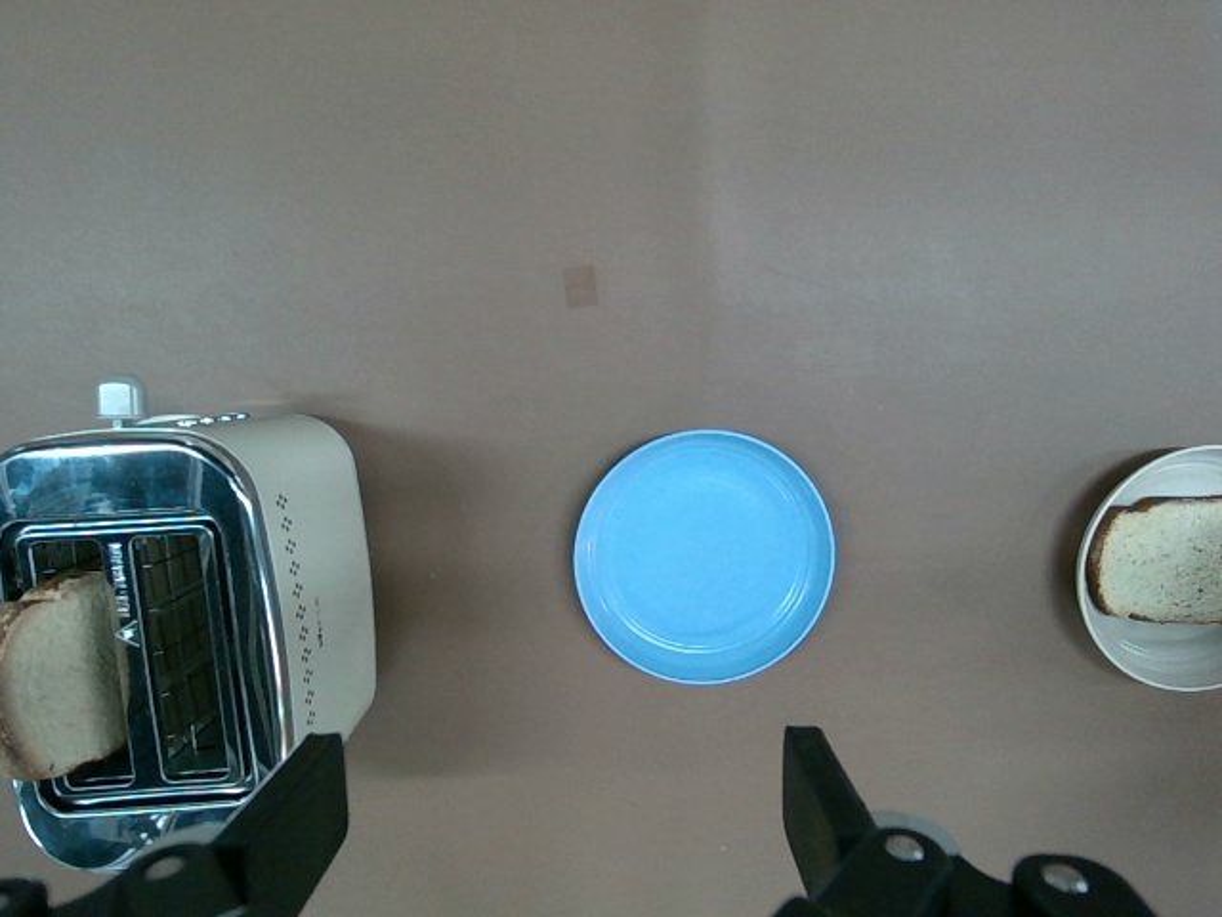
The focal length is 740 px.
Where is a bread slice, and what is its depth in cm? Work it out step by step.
Pixel: (62, 654)
Edges: (63, 577), (63, 772)
Span in pixels = 772 − 577 = 195 px
True span ≈ 10.1 cm
Distance from the camera = focal length × true span / span in pixels = 740 × 10.1 / 195 = 38.3 cm
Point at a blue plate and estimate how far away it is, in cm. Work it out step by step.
Pixel: (707, 543)
Edges: (575, 556), (833, 556)
Span in pixels = 833 − 575 = 258 px
True span ≈ 19.7 cm
Distance from the camera = focal length × true span / span in pixels = 740 × 19.7 / 258 = 56.5 cm
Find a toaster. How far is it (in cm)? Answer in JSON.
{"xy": [222, 524], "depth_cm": 38.8}
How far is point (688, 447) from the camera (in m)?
0.559
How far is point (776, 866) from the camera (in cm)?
62.2
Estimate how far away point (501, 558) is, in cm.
58.0
